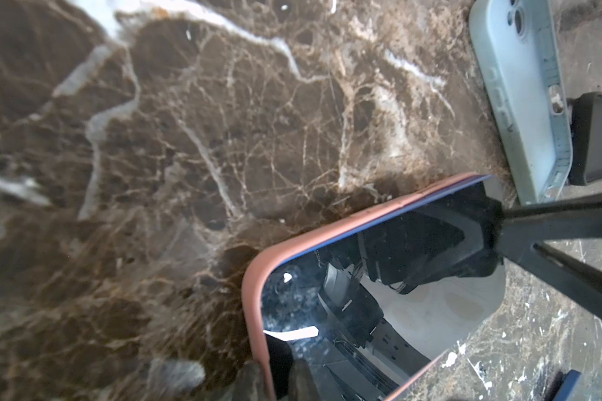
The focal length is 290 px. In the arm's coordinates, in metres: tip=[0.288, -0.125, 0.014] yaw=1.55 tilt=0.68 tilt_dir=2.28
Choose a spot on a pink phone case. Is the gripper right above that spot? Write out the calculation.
Pink phone case: pixel (288, 249)
Going straight down, the gripper lands at: (272, 380)
Error right in the image ≈ 0.004 m
Error up in the image ≈ 0.039 m
Image right, in the arm's axes = (cos(yaw), sin(yaw)) = (cos(1.55), sin(1.55)) = (0.021, 1.000)
Image up, in the arm's axes = (-sin(yaw), cos(yaw)) = (-1.000, 0.021)
Move = error right * image right + error up * image up = 0.004 * (0.021, 1.000) + 0.039 * (-1.000, 0.021) = (-0.039, 0.005) m
Goal = tip + move = (0.288, -0.125) + (-0.039, 0.005) = (0.249, -0.120) m
Distance to move = sqrt((-0.039)^2 + 0.005^2) = 0.039 m
Lined up (within 0.02 m)? 0.039 >= 0.02, so no
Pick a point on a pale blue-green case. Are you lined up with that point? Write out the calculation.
Pale blue-green case: pixel (517, 57)
Going straight down, the gripper lands at: (272, 380)
Error right in the image ≈ 0.186 m
Error up in the image ≈ 0.139 m
Image right, in the arm's axes = (cos(yaw), sin(yaw)) = (cos(1.55), sin(1.55)) = (0.021, 1.000)
Image up, in the arm's axes = (-sin(yaw), cos(yaw)) = (-1.000, 0.021)
Move = error right * image right + error up * image up = 0.186 * (0.021, 1.000) + 0.139 * (-1.000, 0.021) = (-0.135, 0.189) m
Goal = tip + move = (0.288, -0.125) + (-0.135, 0.189) = (0.153, 0.064) m
Distance to move = sqrt((-0.135)^2 + 0.189^2) = 0.232 m
Lined up (within 0.02 m)? 0.232 >= 0.02, so no
